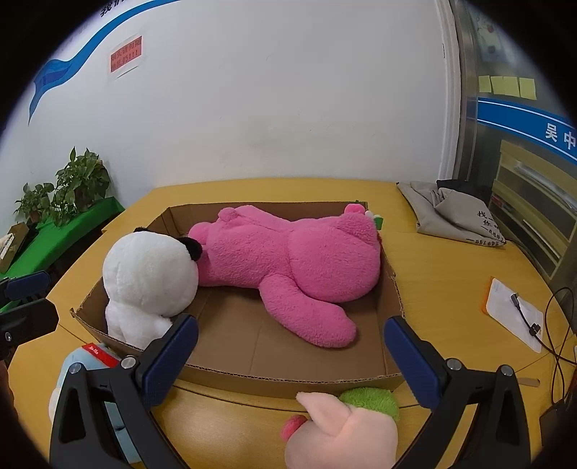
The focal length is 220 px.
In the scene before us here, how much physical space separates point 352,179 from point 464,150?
519 millimetres

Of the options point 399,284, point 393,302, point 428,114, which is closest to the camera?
point 393,302

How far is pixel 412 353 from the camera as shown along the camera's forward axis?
75 millimetres

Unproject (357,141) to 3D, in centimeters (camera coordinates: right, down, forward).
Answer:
(25.1, -40.2, 73.6)

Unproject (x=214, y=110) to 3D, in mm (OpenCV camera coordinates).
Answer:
(-295, -538, 707)

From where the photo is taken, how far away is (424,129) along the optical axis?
655 millimetres

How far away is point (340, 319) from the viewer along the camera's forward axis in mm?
260

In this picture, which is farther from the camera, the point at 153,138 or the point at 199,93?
the point at 153,138

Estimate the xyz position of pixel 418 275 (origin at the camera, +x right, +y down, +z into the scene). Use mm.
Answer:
(244, 49, 373)

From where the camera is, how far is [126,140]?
30.54 inches

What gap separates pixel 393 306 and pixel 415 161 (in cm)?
75.7

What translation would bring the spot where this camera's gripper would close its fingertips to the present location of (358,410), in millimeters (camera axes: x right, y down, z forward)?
(53, 92, 8)

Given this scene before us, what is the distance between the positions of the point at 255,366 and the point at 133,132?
1110mm

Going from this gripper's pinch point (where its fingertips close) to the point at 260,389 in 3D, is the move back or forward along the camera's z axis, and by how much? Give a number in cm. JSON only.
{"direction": "forward", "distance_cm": 6.3}

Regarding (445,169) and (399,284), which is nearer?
(399,284)

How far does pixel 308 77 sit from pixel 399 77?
338mm

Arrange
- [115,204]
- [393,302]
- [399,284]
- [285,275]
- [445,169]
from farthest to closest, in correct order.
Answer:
[115,204] → [445,169] → [399,284] → [285,275] → [393,302]

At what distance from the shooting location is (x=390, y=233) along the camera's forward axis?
19.48 inches

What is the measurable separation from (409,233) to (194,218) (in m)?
0.513

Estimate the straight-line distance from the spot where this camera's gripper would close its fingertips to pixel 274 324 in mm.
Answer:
184

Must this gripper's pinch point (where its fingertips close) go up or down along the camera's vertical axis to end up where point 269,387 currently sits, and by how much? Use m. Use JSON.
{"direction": "down", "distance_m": 0.096}

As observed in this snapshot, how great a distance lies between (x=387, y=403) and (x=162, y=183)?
112.9 cm

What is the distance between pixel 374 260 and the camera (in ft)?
0.882

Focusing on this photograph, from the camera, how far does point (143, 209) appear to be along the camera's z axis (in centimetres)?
71.6

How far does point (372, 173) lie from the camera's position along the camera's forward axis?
799mm

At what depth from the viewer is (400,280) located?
1.198ft

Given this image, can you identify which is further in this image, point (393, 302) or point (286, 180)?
point (286, 180)
